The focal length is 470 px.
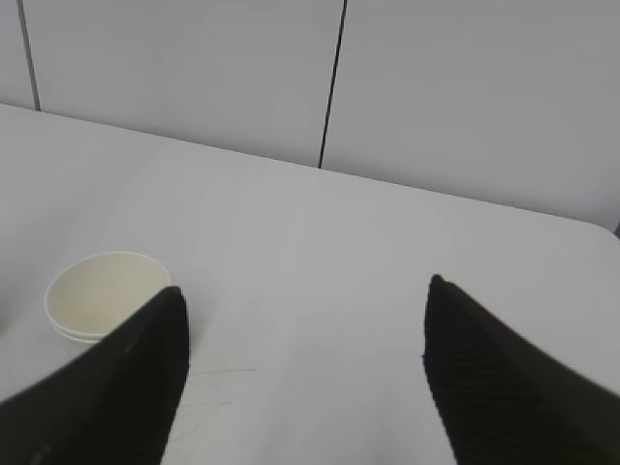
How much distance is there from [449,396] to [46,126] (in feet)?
2.165

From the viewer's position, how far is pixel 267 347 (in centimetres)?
38.0

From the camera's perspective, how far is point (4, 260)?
1.386 feet

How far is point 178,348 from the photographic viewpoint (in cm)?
11.2

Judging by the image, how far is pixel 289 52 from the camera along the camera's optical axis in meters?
0.568

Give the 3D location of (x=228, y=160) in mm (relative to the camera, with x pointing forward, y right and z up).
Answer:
(611, -108, 70)

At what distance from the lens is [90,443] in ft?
0.223

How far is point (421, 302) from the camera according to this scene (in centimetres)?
44.2

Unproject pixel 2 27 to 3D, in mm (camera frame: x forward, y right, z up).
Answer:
(617, -400, 242)

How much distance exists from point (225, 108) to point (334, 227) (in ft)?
0.756

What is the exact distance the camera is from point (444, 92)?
0.560 meters

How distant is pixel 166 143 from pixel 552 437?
24.20 inches

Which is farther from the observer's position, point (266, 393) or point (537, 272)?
point (537, 272)

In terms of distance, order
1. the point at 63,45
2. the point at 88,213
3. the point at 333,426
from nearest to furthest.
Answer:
the point at 333,426 → the point at 88,213 → the point at 63,45

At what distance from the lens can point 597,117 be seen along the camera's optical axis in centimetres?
54.6

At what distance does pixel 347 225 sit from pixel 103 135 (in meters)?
0.345

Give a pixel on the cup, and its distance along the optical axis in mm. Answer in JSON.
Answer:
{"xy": [98, 292], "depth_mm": 322}
